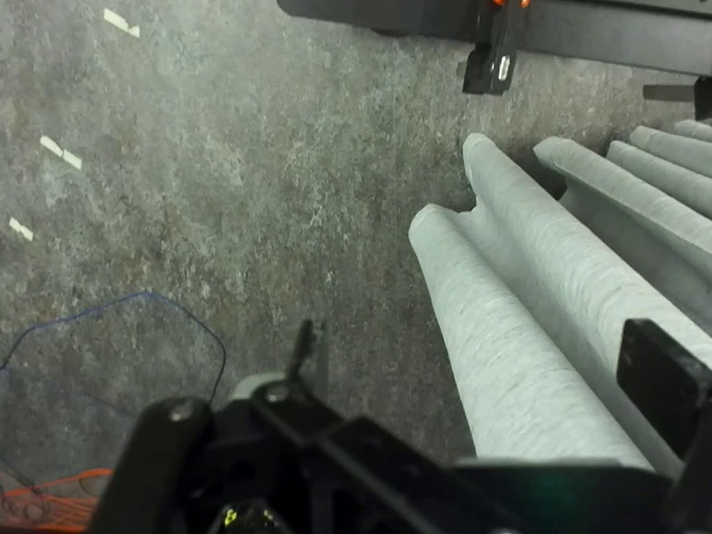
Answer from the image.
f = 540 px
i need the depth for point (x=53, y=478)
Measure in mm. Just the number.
2240

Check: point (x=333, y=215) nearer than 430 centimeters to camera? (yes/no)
yes

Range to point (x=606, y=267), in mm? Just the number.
576

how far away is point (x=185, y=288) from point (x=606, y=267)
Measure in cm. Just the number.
158.5

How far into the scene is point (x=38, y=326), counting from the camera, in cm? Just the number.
201.0

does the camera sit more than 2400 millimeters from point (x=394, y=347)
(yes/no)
no

